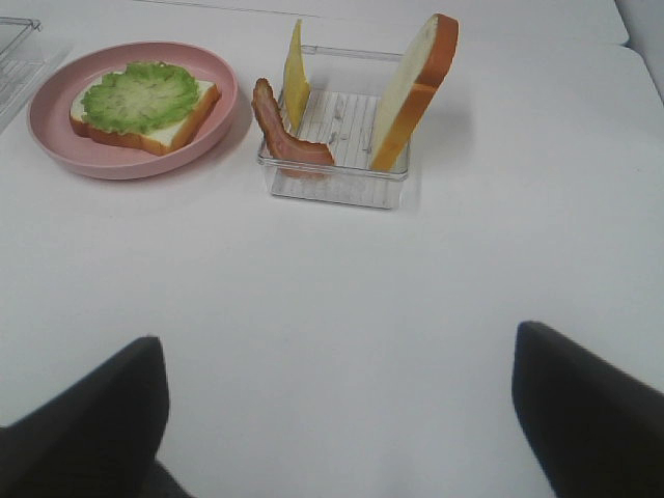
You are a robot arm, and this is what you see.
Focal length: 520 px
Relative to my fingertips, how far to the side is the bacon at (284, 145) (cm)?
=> 3.5 cm left, approximately.
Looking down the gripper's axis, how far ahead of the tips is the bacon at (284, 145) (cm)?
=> The bacon at (284, 145) is 36.2 cm ahead.
